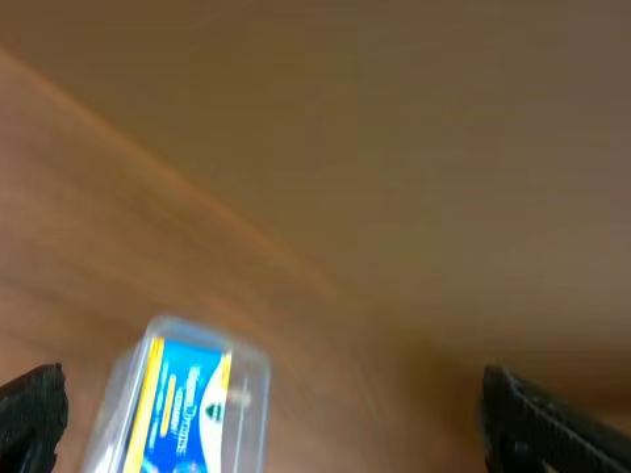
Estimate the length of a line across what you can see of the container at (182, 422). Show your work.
True span ≈ 15.8 cm
Edge pixels: (105, 392), (268, 406)
Apparent span = sqrt((268 - 105)^2 + (406 - 392)^2) = 164 px
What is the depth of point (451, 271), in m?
0.630
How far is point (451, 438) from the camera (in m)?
0.721
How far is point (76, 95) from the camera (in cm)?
51.6
